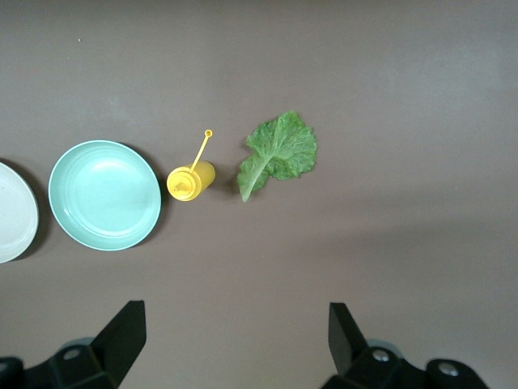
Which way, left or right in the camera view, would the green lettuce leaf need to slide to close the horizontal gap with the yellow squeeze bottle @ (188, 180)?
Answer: left
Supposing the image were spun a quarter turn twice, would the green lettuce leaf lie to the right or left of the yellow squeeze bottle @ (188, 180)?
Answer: left
